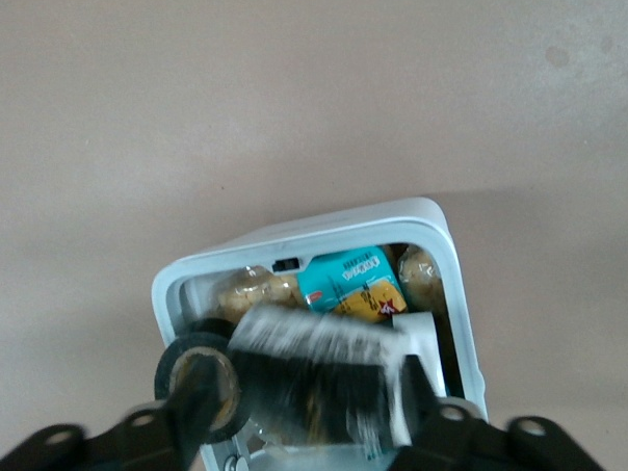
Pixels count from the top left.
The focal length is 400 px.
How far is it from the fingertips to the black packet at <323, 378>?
0.6 in
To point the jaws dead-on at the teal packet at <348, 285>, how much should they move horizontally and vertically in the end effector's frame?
0.7 in to the right, 1.0 in up
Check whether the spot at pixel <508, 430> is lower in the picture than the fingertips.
yes
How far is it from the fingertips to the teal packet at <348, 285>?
2.0 in
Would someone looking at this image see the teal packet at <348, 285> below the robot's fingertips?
no
